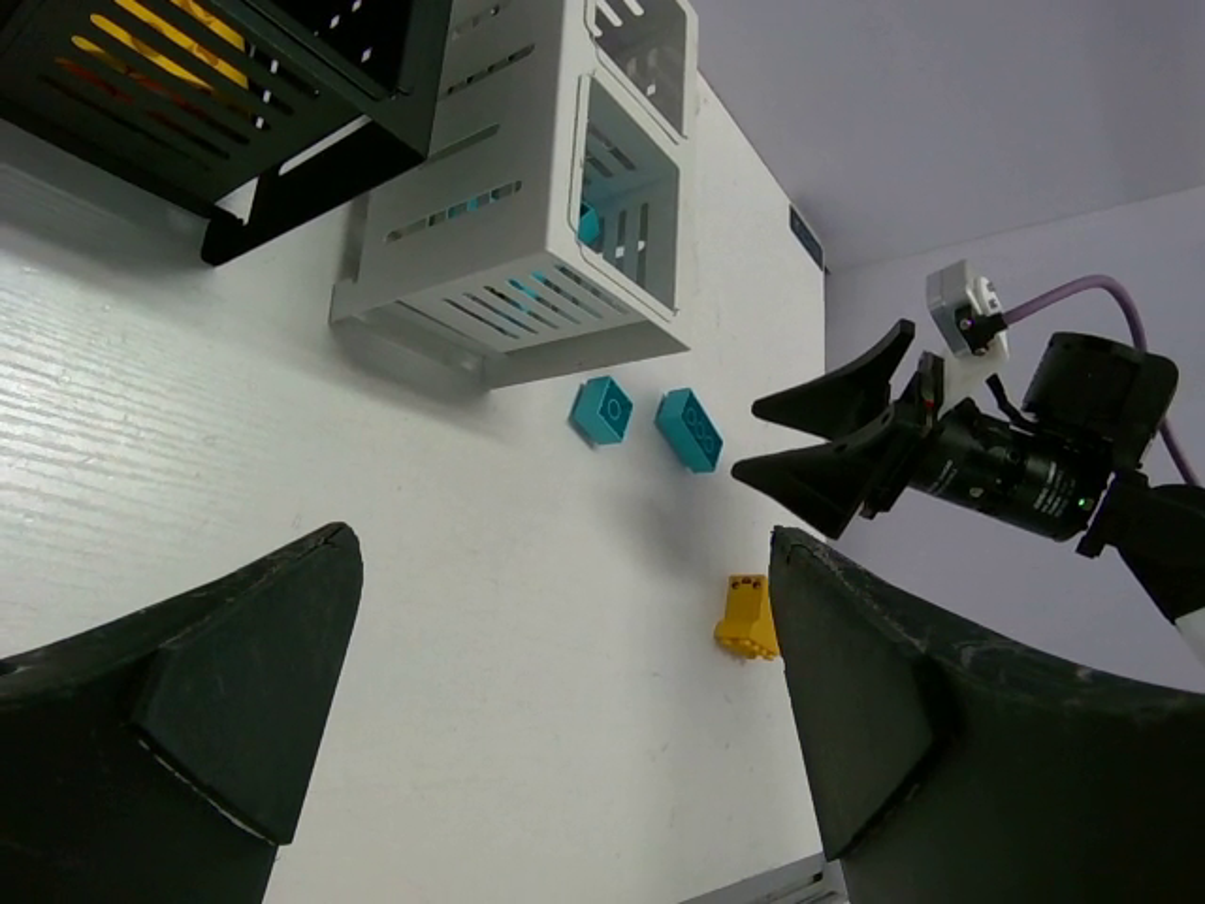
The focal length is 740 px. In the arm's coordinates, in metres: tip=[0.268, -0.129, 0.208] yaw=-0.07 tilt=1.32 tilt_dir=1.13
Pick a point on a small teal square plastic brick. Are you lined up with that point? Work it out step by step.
Small teal square plastic brick: pixel (684, 422)
Where the gripper would land, going straight down: (117, 580)
Offset right in the image ≈ 0.362 m
Offset up in the image ≈ 0.142 m
Image right, in the arm's axes = (cos(yaw), sin(yaw)) = (cos(-0.07), sin(-0.07)) = (0.998, -0.070)
Image up, in the arm's axes = (-sin(yaw), cos(yaw)) = (0.070, 0.998)
Move = offset right × image right + offset up × image up = 0.362 × (0.998, -0.070) + 0.142 × (0.070, 0.998) = (0.371, 0.116) m
Target = tip + move = (0.268, -0.129) + (0.371, 0.116) = (0.639, -0.013) m
Distance to move = √(0.371² + 0.116²) = 0.389 m
Lined up (within 0.02 m)? 0.389 ≥ 0.02, so no
